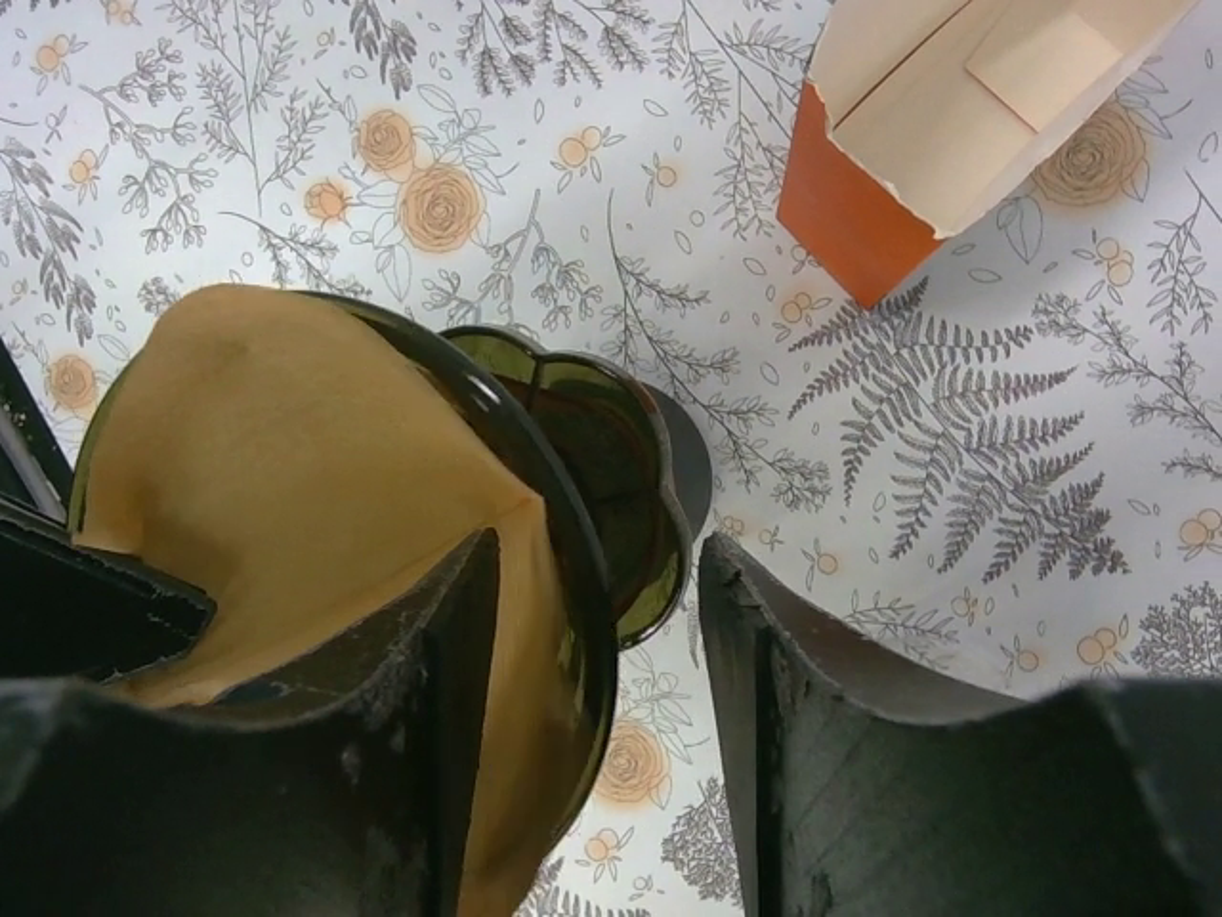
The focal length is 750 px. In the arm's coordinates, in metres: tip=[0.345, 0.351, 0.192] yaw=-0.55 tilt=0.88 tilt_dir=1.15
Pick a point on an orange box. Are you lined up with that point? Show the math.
Orange box: pixel (936, 104)
Going straight down, the gripper lands at: (664, 496)
Error right in the image ≈ 0.111 m
Error up in the image ≈ 0.157 m
Image right, in the arm's axes = (cos(yaw), sin(yaw)) = (cos(-0.55), sin(-0.55)) = (0.853, -0.523)
Image up, in the arm's axes = (-sin(yaw), cos(yaw)) = (0.523, 0.853)
Move = error right × image right + error up × image up = 0.111 × (0.853, -0.523) + 0.157 × (0.523, 0.853) = (0.177, 0.076) m
Target = tip + move = (0.345, 0.351) + (0.177, 0.076) = (0.522, 0.427) m
Distance to move = √(0.177² + 0.076²) = 0.193 m
Lined up (within 0.02 m)? 0.193 ≥ 0.02, so no
